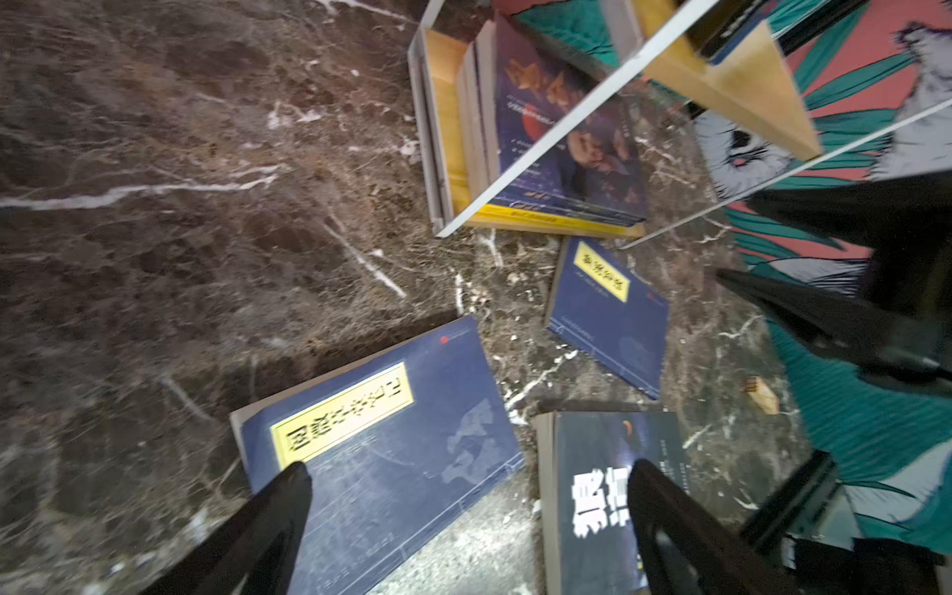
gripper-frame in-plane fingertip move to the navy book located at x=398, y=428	Left by 48mm, then down by 110mm
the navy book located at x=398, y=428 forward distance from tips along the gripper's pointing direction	116mm
